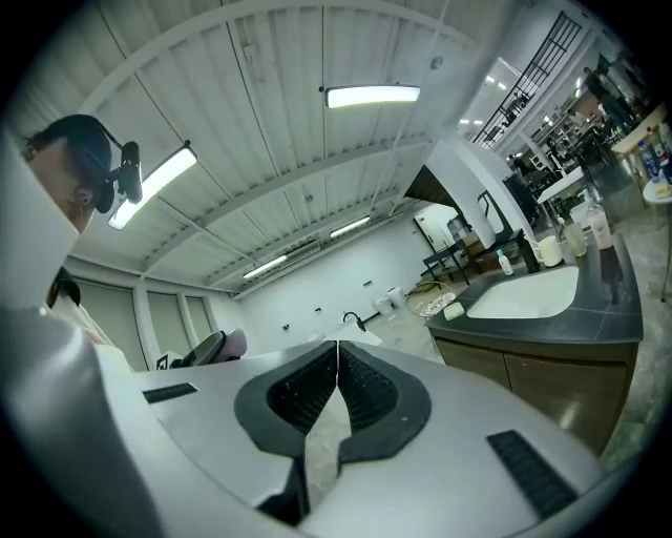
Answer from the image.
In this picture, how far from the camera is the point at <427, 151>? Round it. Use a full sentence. Measured from the camera, the point at <427, 151> is 248 centimeters away.
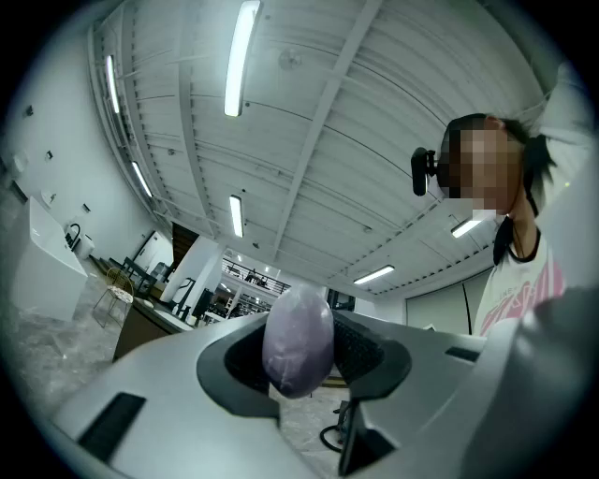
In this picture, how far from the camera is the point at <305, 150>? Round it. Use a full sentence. Measured from the camera, the point at <305, 150> is 133 centimeters away.
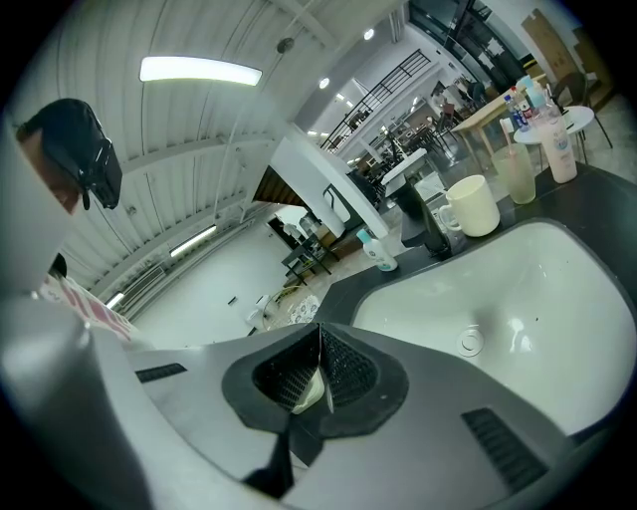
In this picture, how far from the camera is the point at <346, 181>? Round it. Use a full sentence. Measured from the camera, the point at <346, 181> is 221 centimeters away.
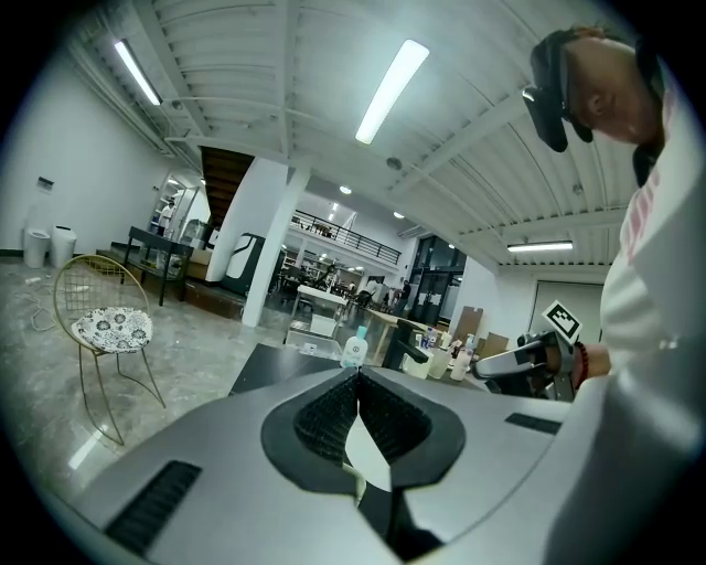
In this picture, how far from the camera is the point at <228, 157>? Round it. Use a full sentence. Measured from the camera, the point at <228, 157> is 217 centimeters away.
